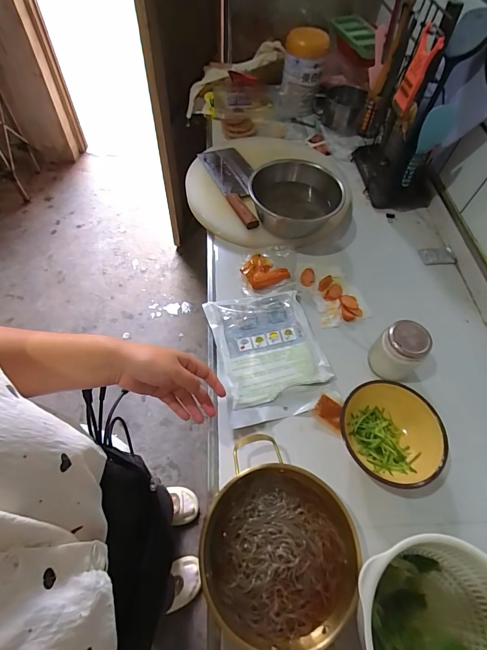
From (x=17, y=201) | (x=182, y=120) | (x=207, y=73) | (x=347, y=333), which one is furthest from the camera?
(x=17, y=201)

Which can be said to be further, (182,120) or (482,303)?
(182,120)

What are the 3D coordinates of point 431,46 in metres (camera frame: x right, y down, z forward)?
(0.383, -0.566, 0.695)

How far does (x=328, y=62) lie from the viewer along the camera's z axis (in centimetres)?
107.4

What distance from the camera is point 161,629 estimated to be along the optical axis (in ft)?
3.92

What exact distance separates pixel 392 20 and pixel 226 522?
48.47 inches

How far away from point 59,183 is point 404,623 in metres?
2.67

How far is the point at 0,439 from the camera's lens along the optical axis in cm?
24.4

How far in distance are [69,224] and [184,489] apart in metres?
1.68

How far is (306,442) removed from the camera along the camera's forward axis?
2.036 ft

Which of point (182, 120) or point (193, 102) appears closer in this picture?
point (193, 102)

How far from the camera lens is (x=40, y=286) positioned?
6.259ft

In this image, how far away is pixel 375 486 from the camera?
1.916ft

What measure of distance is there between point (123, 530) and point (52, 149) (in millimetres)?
2471

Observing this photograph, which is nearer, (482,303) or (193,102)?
(482,303)

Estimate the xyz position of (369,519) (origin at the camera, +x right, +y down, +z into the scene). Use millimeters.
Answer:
(203, 314, 552)

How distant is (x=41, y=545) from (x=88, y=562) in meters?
0.06

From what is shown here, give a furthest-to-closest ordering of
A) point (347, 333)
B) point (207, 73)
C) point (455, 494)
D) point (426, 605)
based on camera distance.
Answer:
point (207, 73) → point (347, 333) → point (455, 494) → point (426, 605)

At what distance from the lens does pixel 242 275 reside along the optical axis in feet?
2.72

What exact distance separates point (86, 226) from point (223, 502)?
200.9 cm

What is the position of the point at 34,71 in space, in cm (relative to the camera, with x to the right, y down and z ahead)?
(-100.9, -122.3, 164.7)

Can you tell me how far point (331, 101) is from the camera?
3.822 ft

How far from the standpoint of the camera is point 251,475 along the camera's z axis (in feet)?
1.79
